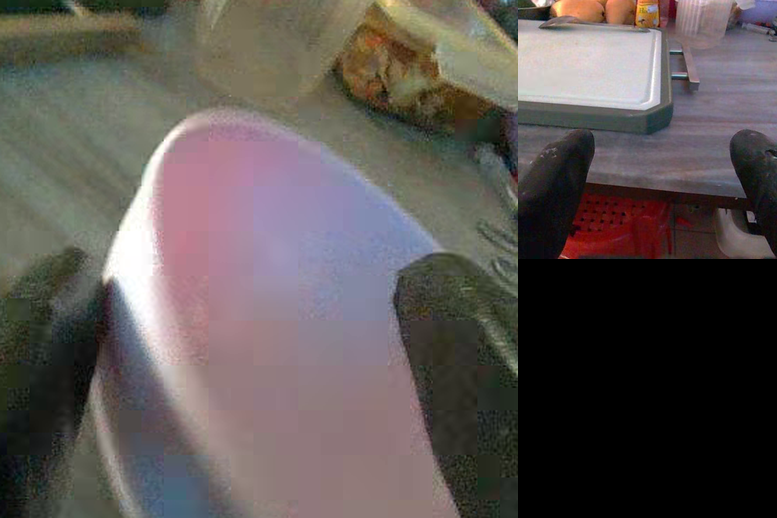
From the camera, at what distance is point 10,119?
0.202 meters

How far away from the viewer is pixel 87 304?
0.084m

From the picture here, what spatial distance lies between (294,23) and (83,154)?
5.40 inches

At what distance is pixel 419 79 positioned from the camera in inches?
14.53

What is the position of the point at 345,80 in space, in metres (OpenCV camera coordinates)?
(0.057, -0.120, 0.383)

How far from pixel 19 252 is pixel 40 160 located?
46mm

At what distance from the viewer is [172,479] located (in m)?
0.078

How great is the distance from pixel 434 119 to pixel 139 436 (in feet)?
1.188

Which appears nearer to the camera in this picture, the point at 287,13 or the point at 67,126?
the point at 67,126

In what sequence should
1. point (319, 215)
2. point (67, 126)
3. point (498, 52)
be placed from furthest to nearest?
point (498, 52)
point (67, 126)
point (319, 215)

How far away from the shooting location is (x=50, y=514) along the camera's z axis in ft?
0.228

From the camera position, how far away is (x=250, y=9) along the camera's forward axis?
0.286 metres

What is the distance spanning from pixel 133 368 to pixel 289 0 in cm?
24.4

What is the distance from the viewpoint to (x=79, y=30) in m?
0.239

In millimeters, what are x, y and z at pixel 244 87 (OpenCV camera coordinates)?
(-8, -93, 305)

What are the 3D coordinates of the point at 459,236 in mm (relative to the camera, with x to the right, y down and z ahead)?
(113, -14, 332)

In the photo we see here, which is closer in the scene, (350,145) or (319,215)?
(319,215)

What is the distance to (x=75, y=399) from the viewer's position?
0.077m

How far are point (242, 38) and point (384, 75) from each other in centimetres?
11.7

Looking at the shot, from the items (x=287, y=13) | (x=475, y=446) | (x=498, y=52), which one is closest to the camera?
(x=475, y=446)

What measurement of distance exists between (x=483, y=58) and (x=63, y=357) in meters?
0.344

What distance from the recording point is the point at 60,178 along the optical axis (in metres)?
0.196

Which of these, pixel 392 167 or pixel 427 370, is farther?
pixel 392 167
